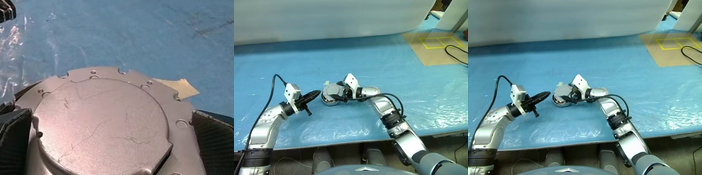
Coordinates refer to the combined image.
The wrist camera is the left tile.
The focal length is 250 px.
Tell me how far it is between the spot at pixel [147, 100] and the flat silvery-grey metal lid near [105, 149]. Reply in plain English.
Going straight from the spot at pixel [147, 100] to the flat silvery-grey metal lid near [105, 149] covers 3.1 cm.
What's the z-distance of the flat silvery-grey metal lid near [105, 149] from the camera? Reply in plain English.
In this image, the depth of the flat silvery-grey metal lid near [105, 149] is roughly 8.5 cm.
What distance is there between the spot at pixel [229, 22] and the spot at pixel [120, 21]? Reply in plain English.
Going straight from the spot at pixel [229, 22] to the spot at pixel [120, 21] covers 11.1 cm.
Looking at this photo, what's the depth of the spot at pixel [120, 21]? Reply in plain English.
Looking through the camera, the spot at pixel [120, 21] is about 26.7 cm away.
Between the spot at pixel [72, 90] and the spot at pixel [229, 22], what's closest to the camera? Reply in plain English.
Between the spot at pixel [72, 90] and the spot at pixel [229, 22], the one closer to the camera is the spot at pixel [72, 90].
Could you work out the distance between the spot at pixel [72, 90] and the spot at pixel [100, 67]? Reply in plain English.
The spot at pixel [100, 67] lies at a distance from the spot at pixel [72, 90] of about 2.6 cm.
Which is closest to the camera between the spot at pixel [42, 77] and the spot at pixel [189, 33]? Reply in plain English.
Looking at the spot at pixel [42, 77] and the spot at pixel [189, 33], the camera sits closer to the spot at pixel [42, 77].
